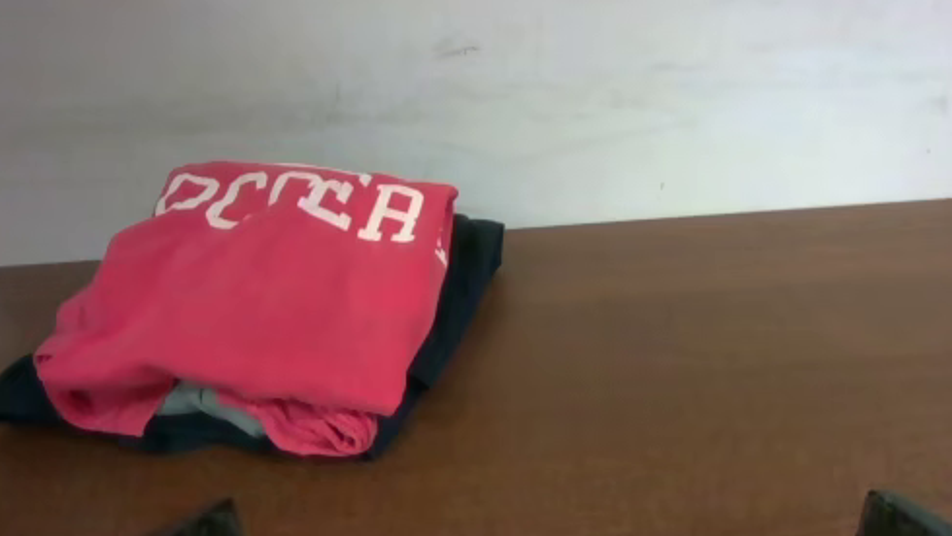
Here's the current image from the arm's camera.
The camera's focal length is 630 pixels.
- Would a 0.4 metres slot accommodate the red fabric near <263, 300> widthwise? Write 1 for yes and 0 for no.
- 1
- If you stretched a string from the red fabric near <263, 300> straight to the dark garment near <16, 402>, how long would it be?
- The segment joining the red fabric near <263, 300> and the dark garment near <16, 402> has a length of 0.192 metres.
